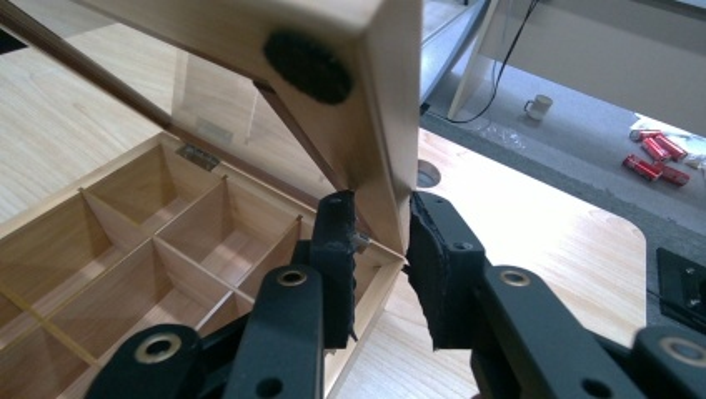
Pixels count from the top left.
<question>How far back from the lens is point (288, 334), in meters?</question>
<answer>0.055 m</answer>
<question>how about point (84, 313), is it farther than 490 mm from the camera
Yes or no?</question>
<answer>No</answer>
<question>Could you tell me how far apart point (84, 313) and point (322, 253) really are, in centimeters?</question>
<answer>21.4 cm</answer>
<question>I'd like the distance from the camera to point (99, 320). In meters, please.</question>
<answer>0.226 m</answer>
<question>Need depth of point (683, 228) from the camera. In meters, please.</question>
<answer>1.425 m</answer>
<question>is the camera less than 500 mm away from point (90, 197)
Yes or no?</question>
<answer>Yes</answer>
